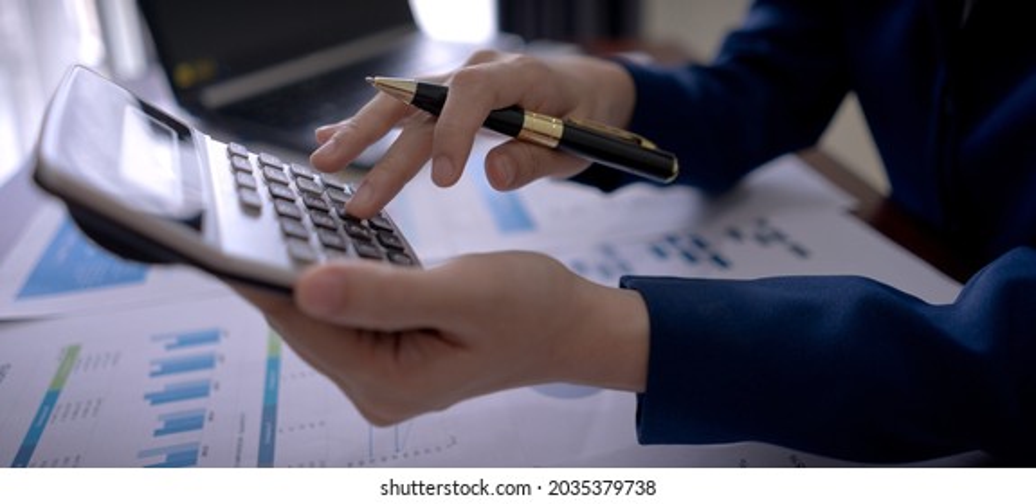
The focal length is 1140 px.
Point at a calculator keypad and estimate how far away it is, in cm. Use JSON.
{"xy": [312, 211], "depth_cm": 42.7}
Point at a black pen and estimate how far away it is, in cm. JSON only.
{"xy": [552, 132], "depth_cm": 49.5}
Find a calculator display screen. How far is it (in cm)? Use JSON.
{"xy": [130, 152], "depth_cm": 39.4}
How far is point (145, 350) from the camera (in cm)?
52.0
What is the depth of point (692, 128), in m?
0.620
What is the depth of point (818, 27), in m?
0.664
